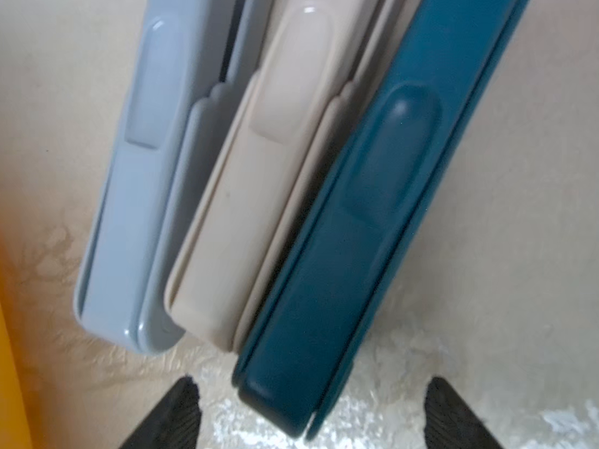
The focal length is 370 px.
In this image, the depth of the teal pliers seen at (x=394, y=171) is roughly 0.090 meters.
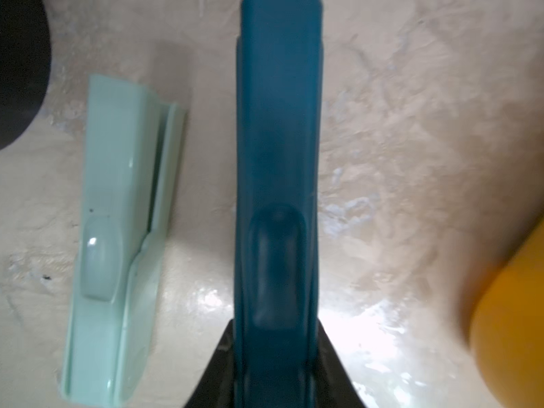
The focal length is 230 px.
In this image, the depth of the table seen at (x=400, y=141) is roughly 0.118 meters.
